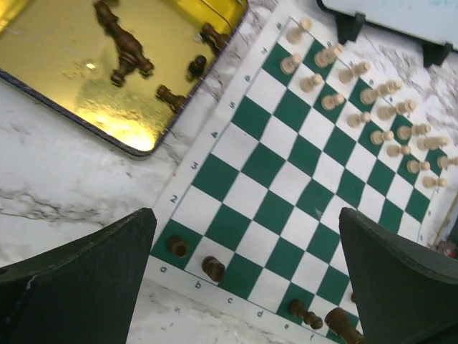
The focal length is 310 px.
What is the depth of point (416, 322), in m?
0.077
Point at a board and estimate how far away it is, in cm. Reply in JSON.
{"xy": [280, 166], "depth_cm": 33.7}
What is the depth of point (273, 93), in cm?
33.8
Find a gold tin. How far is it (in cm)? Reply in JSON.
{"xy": [38, 41], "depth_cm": 25.2}
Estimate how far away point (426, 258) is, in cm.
8.5
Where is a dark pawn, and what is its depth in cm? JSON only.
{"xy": [194, 69], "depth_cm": 29.3}
